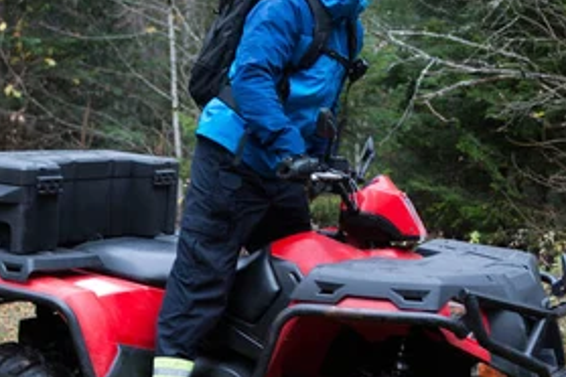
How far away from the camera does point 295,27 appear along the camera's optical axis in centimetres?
422

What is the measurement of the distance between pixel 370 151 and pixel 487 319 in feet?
3.28

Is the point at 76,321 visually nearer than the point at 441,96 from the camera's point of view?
Yes

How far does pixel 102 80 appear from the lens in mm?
17105

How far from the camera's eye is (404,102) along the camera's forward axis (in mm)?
10550

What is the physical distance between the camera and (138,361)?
4403mm

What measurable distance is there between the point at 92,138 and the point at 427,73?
7.22 metres

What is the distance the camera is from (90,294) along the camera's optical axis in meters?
4.37

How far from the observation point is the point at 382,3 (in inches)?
446

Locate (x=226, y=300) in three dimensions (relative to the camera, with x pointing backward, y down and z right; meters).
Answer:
(-4.29, 0.44, -0.22)

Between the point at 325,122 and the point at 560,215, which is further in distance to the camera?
the point at 560,215

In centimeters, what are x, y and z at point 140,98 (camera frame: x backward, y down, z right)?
(-1713, -139, -219)

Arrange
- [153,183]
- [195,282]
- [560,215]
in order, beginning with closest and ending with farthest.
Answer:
1. [195,282]
2. [153,183]
3. [560,215]

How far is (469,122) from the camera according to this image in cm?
1043

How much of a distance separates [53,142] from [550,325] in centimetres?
1245

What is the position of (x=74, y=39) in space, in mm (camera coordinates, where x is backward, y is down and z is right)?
(-15432, -2060, -2898)

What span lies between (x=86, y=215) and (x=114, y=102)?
1288cm

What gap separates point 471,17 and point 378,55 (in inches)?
39.3

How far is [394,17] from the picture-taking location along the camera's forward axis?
11.1m

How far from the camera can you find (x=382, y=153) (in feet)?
38.3

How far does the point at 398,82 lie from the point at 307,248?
22.0ft

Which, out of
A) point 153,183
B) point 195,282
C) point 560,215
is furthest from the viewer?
point 560,215

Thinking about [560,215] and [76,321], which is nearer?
[76,321]
